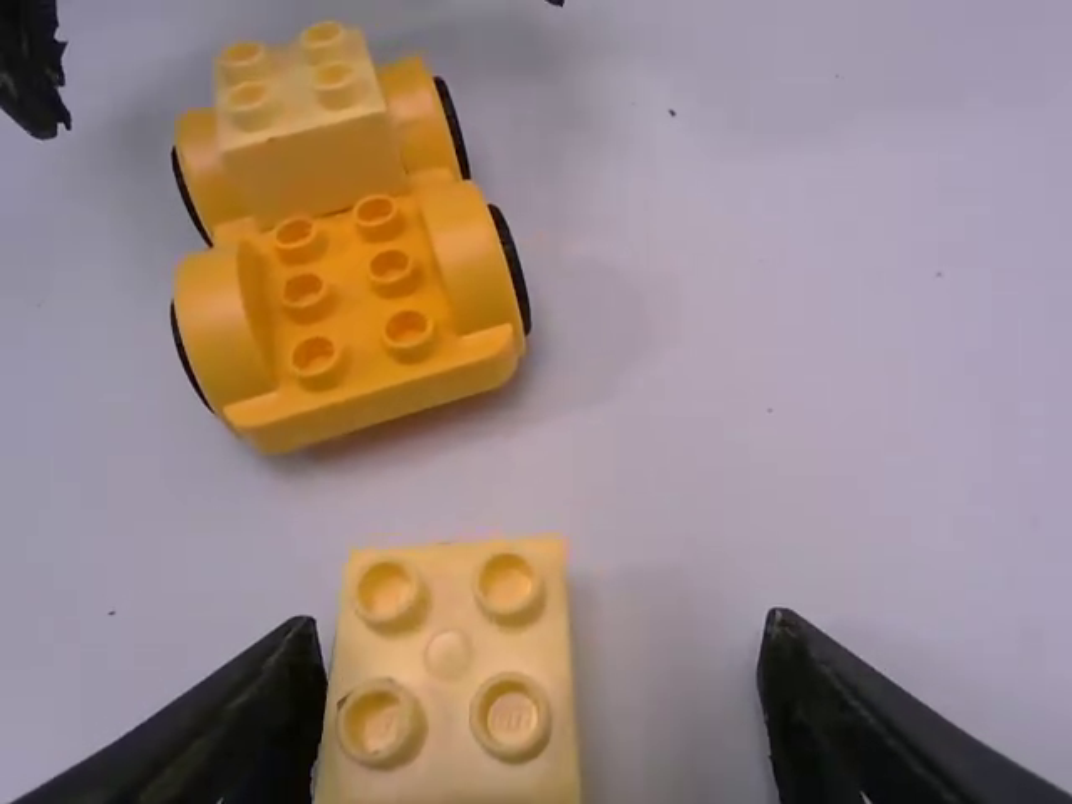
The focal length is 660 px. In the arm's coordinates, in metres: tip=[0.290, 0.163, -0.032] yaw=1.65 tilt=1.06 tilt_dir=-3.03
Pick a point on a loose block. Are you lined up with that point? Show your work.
Loose block: pixel (448, 654)
Spot straight below the gripper: (542, 650)
Error right in the image ≈ -0.011 m
Error up in the image ≈ -0.004 m
Image right, in the arm's axes = (cos(yaw), sin(yaw)) = (cos(1.65), sin(1.65)) = (-0.079, 0.997)
Image up, in the arm's axes = (-sin(yaw), cos(yaw)) = (-0.997, -0.079)
Move = error right × image right + error up × image up = -0.011 × (-0.079, 0.997) + (-0.004) × (-0.997, -0.079) = (0.005, -0.011) m
Target = tip + move = (0.290, 0.163) + (0.005, -0.011) = (0.295, 0.152) m
Distance to move = √(0.005² + (-0.011)²) = 0.012 m
Lined up (within 0.02 m)? 0.012 < 0.02, so yes
